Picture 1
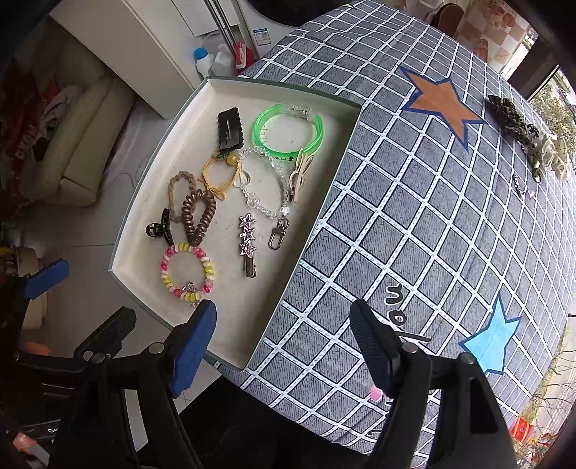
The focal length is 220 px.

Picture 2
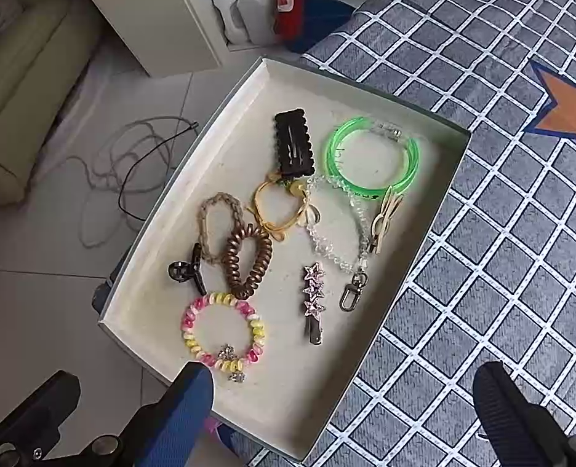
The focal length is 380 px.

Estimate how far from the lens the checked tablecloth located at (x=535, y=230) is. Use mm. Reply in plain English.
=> It's 276mm away.
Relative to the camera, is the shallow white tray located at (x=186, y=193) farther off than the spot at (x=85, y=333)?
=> No
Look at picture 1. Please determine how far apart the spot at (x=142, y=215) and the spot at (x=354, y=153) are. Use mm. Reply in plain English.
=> I'd say 270mm.
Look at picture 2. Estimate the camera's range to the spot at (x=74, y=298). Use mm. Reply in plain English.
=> It's 1012mm away.
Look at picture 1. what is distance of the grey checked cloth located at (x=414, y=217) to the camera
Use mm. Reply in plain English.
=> The camera is 202mm from the grey checked cloth located at (x=414, y=217).
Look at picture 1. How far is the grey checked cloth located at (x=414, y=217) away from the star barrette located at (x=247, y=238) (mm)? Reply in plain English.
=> My estimate is 177mm.
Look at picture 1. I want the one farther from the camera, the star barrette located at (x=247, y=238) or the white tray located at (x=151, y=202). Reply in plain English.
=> Probably the white tray.
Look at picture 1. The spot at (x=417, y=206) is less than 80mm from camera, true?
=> No
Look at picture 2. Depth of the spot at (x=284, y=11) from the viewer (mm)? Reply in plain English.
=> It's about 887mm away.
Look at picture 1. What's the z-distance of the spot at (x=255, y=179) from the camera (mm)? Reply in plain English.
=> Approximately 228mm.
